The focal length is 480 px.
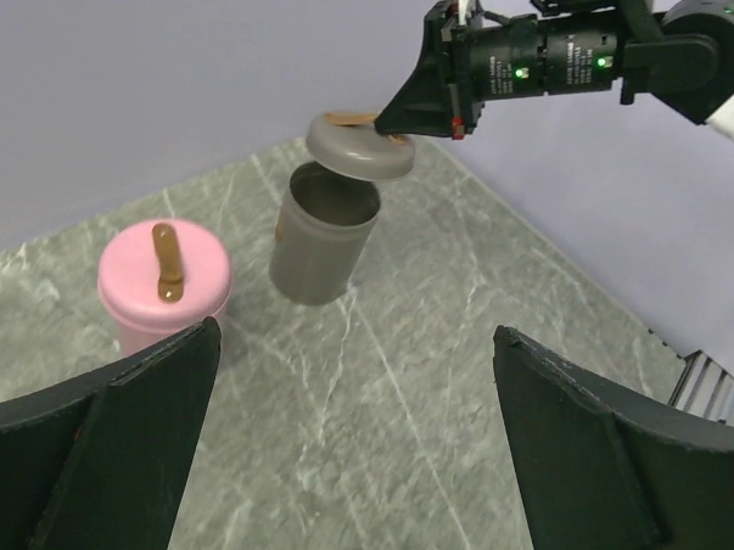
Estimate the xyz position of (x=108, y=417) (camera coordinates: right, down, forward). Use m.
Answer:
(-0.048, 0.027, 0.089)

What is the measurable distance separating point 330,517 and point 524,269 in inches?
19.27

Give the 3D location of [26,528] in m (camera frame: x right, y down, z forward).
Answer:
(-0.050, 0.038, 0.070)

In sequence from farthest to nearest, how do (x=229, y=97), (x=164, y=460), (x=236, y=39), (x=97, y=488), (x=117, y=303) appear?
(x=229, y=97), (x=236, y=39), (x=117, y=303), (x=164, y=460), (x=97, y=488)

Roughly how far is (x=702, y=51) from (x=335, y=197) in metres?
0.38

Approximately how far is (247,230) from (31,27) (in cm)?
31.5

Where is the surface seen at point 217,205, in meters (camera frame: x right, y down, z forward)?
(-0.209, -0.098, 0.668)

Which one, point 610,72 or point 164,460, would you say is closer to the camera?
point 164,460

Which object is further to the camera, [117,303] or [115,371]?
[117,303]

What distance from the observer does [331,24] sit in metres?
0.67

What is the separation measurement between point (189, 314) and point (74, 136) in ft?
0.90

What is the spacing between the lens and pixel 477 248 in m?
0.77

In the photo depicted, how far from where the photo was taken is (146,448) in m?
0.10

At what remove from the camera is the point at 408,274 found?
0.70 m

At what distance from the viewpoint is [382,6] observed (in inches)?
28.25

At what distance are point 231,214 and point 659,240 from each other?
663 mm

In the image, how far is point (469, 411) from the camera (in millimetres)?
597

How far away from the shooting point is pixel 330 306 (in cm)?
62.7

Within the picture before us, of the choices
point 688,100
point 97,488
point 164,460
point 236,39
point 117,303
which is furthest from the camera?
point 236,39

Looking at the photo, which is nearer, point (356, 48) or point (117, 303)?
point (117, 303)

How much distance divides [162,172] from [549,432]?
25.49 inches

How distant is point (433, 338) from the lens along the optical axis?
0.65 m

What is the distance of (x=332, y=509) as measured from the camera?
48.6cm
